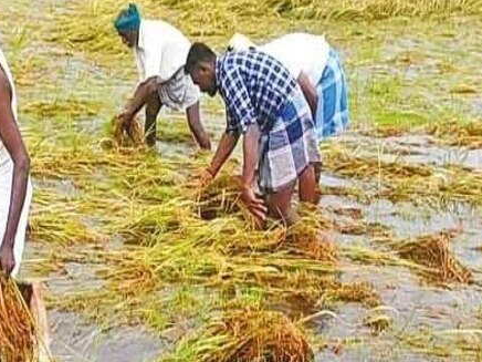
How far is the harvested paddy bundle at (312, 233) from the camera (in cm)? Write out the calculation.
Edge pixels: (286, 242), (334, 242)
Real size ≈ 23.8 cm
Size in pixels = 334 - 286 = 48 px
Focal length ≈ 1340 px
Distance = focal length · real size / size in pixels = 1340 · 23.8 / 48 = 664.4 cm
